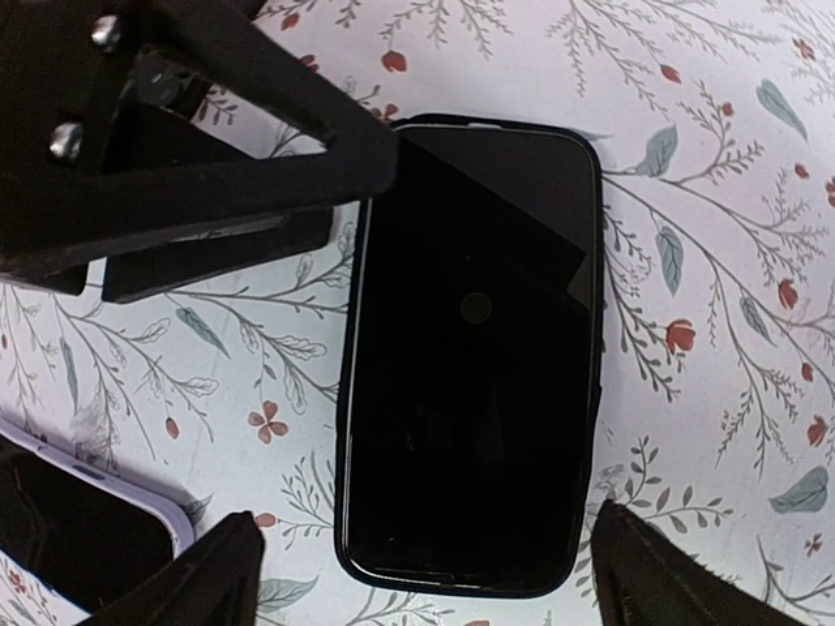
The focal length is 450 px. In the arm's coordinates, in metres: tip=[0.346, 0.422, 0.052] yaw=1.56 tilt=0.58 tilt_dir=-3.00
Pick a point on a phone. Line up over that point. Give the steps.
Phone: at (471, 385)
Where the gripper would land: (436, 498)
Offset right in the image ≈ 0.011 m
Offset up in the image ≈ 0.034 m
Image right, in the arm's axes = (cos(yaw), sin(yaw)) = (cos(1.56), sin(1.56)) = (0.011, 1.000)
Image up, in the arm's axes = (-sin(yaw), cos(yaw)) = (-1.000, 0.011)
Move = offset right × image right + offset up × image up = 0.011 × (0.011, 1.000) + 0.034 × (-1.000, 0.011) = (-0.034, 0.011) m
Target = tip + move = (0.346, 0.422) + (-0.034, 0.011) = (0.312, 0.433) m
Length of the move = √((-0.034)² + 0.011²) = 0.036 m
Lined up already (within 0.02 m)? 0.036 ≥ 0.02, so no
